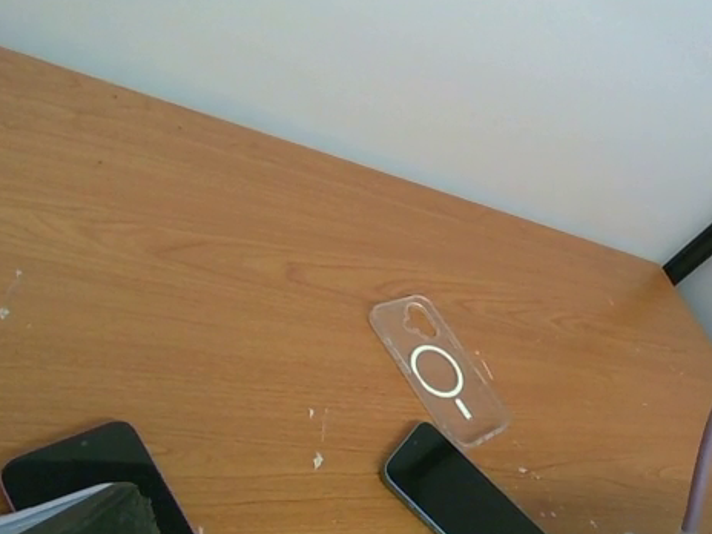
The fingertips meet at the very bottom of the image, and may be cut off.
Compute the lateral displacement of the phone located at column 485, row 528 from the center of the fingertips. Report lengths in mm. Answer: Right by 39 mm.
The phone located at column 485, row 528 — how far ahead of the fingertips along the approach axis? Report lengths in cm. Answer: About 26.6 cm.
